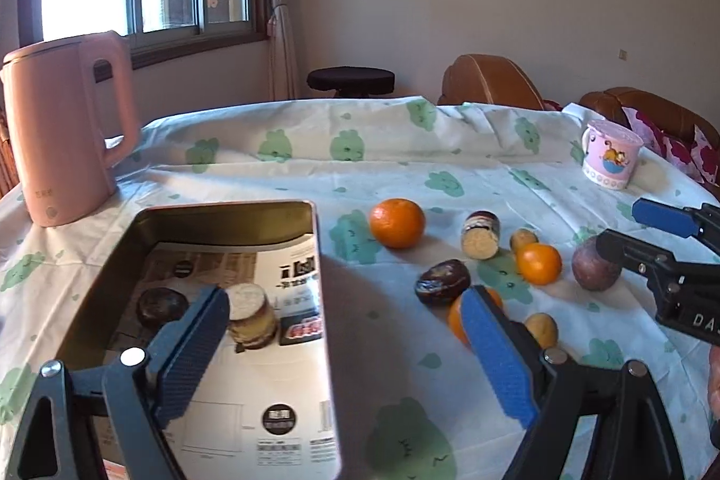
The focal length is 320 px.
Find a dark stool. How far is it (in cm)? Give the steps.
Location: (351, 81)
Opposite edges: (306, 82), (395, 82)
Span in the image = 395 - 306 = 89 px
Physical span ≈ 58.5 cm
Distance from the camera = focal length * physical span / span in the image = 320 * 58.5 / 89 = 210.3 cm
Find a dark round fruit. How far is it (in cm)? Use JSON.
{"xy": [161, 307], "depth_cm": 17.5}
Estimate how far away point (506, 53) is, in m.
2.099
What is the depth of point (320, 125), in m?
0.416
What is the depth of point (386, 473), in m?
0.113
